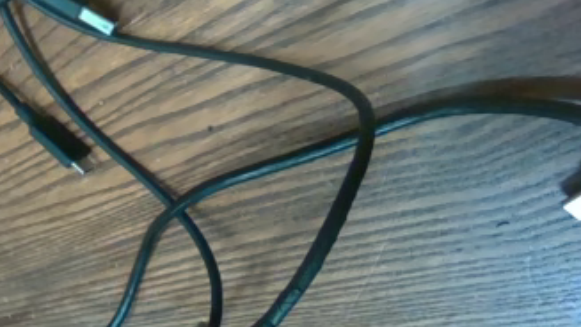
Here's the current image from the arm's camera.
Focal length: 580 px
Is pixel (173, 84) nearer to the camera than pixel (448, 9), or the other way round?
pixel (448, 9)
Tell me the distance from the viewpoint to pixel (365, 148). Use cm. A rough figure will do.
approx. 18 centimeters
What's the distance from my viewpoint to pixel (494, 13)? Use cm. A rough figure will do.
approx. 15 centimeters
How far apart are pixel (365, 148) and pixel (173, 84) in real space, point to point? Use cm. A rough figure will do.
approx. 7 centimeters
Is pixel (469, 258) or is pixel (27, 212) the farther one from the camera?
pixel (27, 212)
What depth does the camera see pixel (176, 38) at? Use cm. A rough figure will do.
approx. 19 centimeters
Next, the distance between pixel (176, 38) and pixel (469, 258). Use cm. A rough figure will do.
approx. 12 centimeters
